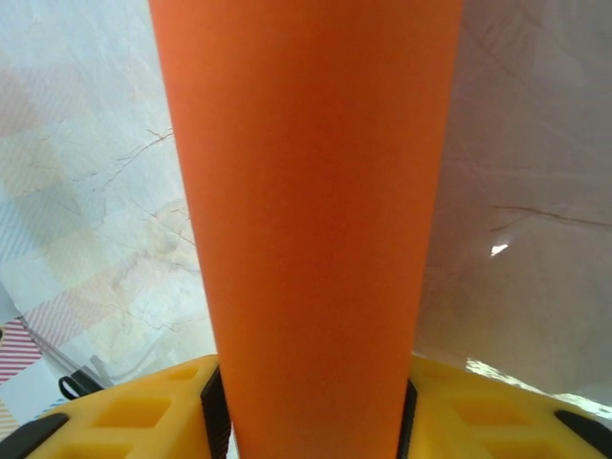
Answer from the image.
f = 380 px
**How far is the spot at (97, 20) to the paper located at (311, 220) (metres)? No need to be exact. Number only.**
0.11

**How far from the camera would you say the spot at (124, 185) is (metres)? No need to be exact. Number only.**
0.16

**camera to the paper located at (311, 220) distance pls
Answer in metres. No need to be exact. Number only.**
0.05

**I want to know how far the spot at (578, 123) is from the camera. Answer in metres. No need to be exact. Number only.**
0.06

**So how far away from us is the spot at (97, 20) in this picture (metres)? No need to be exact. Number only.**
0.12

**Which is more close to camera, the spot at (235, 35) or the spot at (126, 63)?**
spot at (235, 35)

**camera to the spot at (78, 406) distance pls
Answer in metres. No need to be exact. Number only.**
0.07

